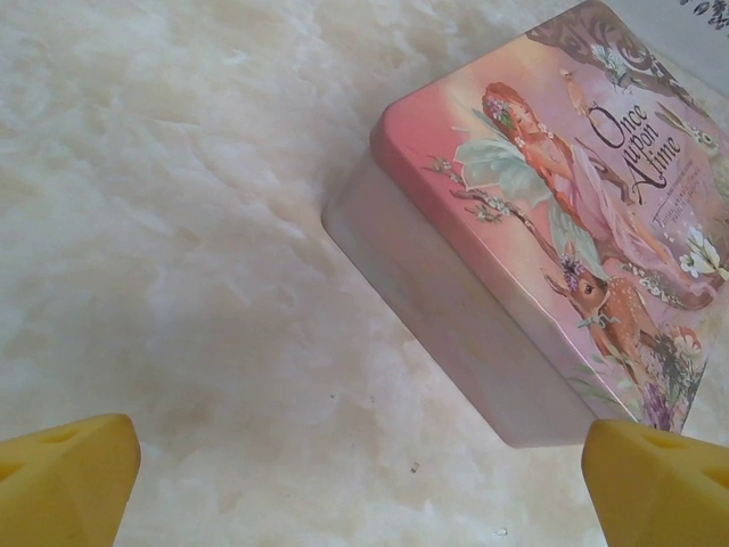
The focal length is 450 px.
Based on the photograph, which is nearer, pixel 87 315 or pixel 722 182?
pixel 87 315

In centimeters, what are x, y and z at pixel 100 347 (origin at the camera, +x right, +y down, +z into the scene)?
(-10.7, 2.9, 18.5)

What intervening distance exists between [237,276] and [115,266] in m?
0.054

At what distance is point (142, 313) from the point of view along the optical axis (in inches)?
7.72

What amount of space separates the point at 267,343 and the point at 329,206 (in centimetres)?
7.9

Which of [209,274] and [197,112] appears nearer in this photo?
[209,274]

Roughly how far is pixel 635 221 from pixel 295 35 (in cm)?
23.5

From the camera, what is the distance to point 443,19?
371 mm

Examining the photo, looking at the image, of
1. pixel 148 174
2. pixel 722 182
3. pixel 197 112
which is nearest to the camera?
pixel 148 174

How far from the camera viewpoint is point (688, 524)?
0.219 feet

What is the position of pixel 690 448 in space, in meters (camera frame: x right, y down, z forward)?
(0.058, 0.030, 0.077)

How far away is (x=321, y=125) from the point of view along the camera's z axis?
276 millimetres

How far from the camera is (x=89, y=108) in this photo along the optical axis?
0.221 metres

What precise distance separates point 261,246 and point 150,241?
5.2 centimetres

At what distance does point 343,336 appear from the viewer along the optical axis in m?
0.229

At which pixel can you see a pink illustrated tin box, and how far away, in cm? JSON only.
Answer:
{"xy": [547, 228], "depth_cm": 19.2}

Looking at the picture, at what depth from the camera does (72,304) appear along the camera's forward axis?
7.34 inches

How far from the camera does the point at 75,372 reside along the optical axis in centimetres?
17.8
